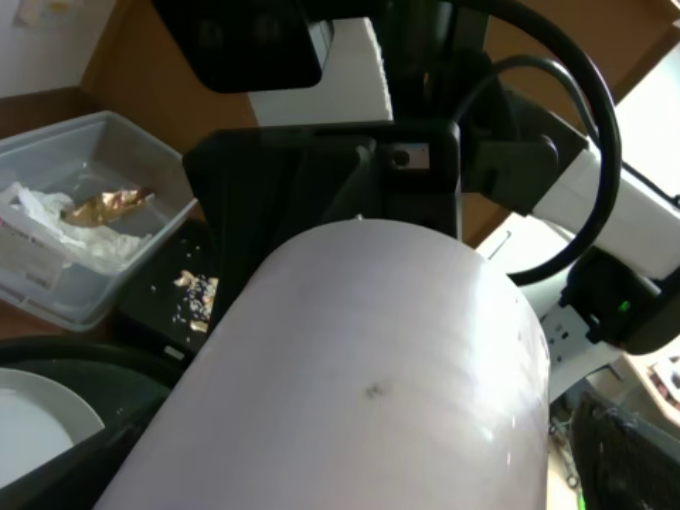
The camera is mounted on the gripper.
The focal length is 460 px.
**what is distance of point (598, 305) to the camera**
41.0 centimetres

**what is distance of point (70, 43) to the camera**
84.4 centimetres

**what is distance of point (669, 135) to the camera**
208.6 centimetres

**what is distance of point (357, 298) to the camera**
8.5 centimetres

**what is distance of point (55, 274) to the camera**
49.2 centimetres

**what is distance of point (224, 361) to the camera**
7.9 centimetres

